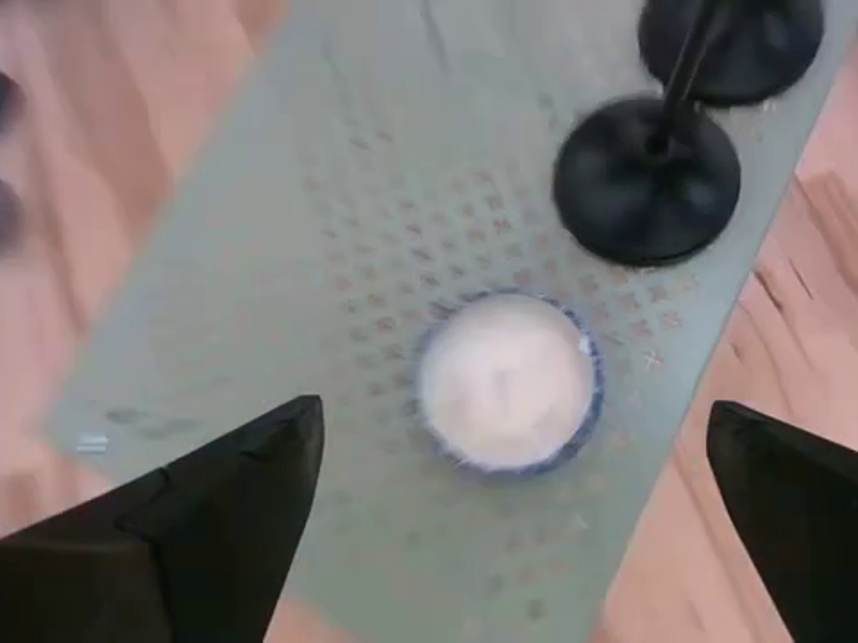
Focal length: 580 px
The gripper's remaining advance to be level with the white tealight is 0.070 metres.
